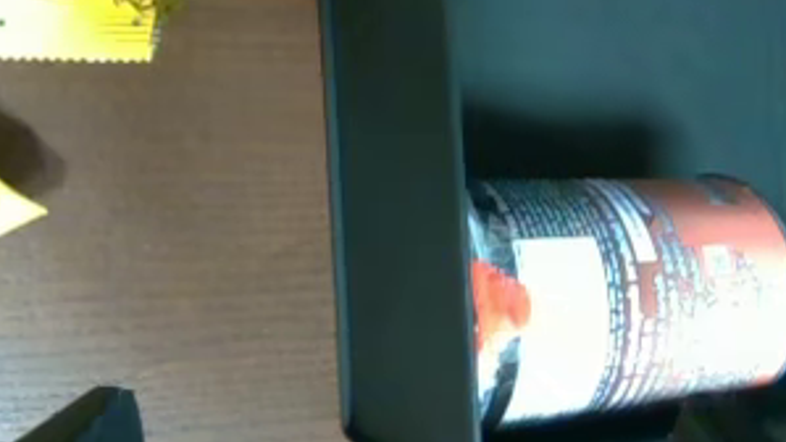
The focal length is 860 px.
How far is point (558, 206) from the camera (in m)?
0.220
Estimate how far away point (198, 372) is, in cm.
24.0
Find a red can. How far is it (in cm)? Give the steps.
Location: (637, 298)
Edge pixels: (633, 182), (645, 403)
Span in pixels = √((645 − 633)² + (403 − 182)²) = 221 px
True span ≈ 5.8 cm
Depth = focal length × true span ÷ span in pixels = 860 × 5.8 ÷ 221 = 22.6 cm
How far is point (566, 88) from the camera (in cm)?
29.0
